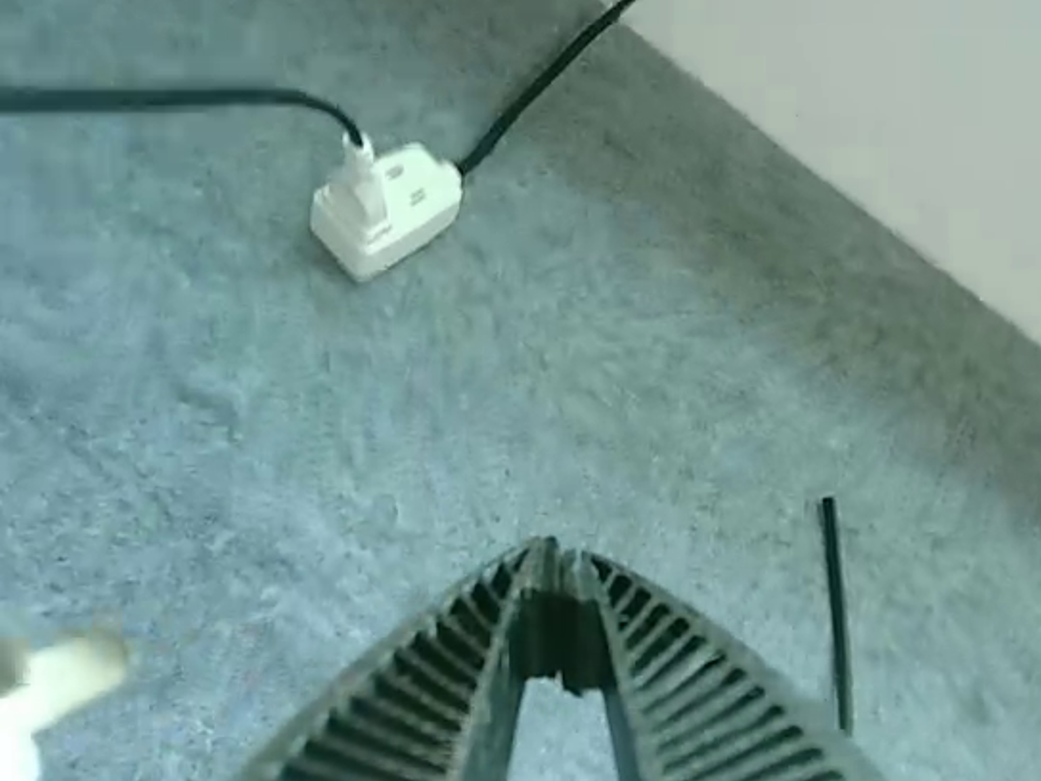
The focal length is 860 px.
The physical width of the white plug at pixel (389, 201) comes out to 4.9 cm.
